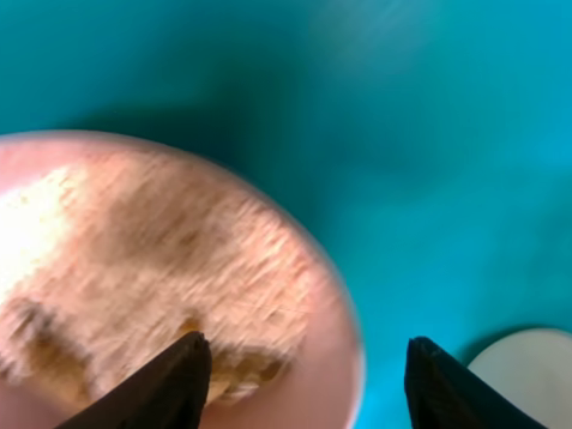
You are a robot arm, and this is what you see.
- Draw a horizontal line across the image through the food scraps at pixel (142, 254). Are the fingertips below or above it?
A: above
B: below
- B
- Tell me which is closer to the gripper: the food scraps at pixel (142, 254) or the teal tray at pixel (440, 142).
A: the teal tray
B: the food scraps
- B
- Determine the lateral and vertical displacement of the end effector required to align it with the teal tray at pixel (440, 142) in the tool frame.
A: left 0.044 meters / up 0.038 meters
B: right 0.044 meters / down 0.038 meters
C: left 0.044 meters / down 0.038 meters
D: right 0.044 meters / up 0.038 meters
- D
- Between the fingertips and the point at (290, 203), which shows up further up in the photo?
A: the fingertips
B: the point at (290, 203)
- B
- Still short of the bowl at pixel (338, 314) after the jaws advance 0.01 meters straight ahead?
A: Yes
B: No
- A
